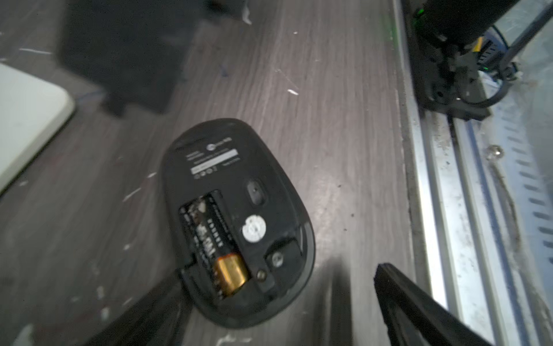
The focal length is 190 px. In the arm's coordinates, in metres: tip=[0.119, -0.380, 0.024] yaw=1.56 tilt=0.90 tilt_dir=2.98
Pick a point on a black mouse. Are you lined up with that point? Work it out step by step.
Black mouse: at (234, 179)
Going straight down, the gripper lands at: (282, 275)
Gap right in the image ≈ -0.026 m
Gap up in the image ≈ 0.040 m
Image right, in the arm's axes = (cos(yaw), sin(yaw)) = (cos(1.56), sin(1.56)) = (0.011, 1.000)
Image up, in the arm's axes = (-sin(yaw), cos(yaw)) = (-1.000, 0.011)
Move = gap right × image right + gap up × image up = -0.026 × (0.011, 1.000) + 0.040 × (-1.000, 0.011) = (-0.040, -0.026) m
New position = tip + move = (0.119, -0.380) + (-0.040, -0.026) = (0.079, -0.406) m
Length of the move = √((-0.040)² + (-0.026)²) = 0.048 m
Lined up (within 0.02 m)? 0.048 ≥ 0.02, so no
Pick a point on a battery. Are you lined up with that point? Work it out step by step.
Battery: at (215, 240)
Going straight down, the gripper lands at: (282, 275)
Gap right in the image ≈ -0.032 m
Gap up in the image ≈ 0.014 m
Image right, in the arm's axes = (cos(yaw), sin(yaw)) = (cos(1.56), sin(1.56)) = (0.011, 1.000)
Image up, in the arm's axes = (-sin(yaw), cos(yaw)) = (-1.000, 0.011)
Move = gap right × image right + gap up × image up = -0.032 × (0.011, 1.000) + 0.014 × (-1.000, 0.011) = (-0.014, -0.032) m
New position = tip + move = (0.119, -0.380) + (-0.014, -0.032) = (0.105, -0.412) m
Length of the move = √((-0.014)² + (-0.032)²) = 0.035 m
Lined up (within 0.02 m)? 0.035 ≥ 0.02, so no
